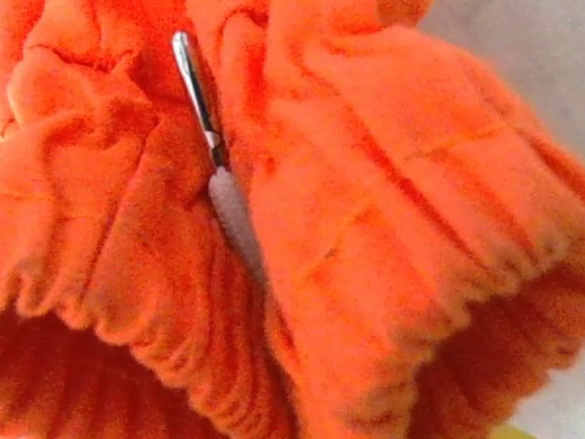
Query: How far away from the viewer does the point at (x=235, y=425) sit?
A) 39mm
B) 66mm
Result: B
Query: Tell me the distance between the camera and the point at (x=227, y=371).
A) 119mm
B) 36mm
C) 20mm
D) 66mm
Result: D
Query: Report the depth value at the point at (x=556, y=435).
A) 77mm
B) 116mm
C) 174mm
Result: C
Query: how about the point at (x=398, y=19), is it farther than 100mm from the camera
A) No
B) Yes
Result: A
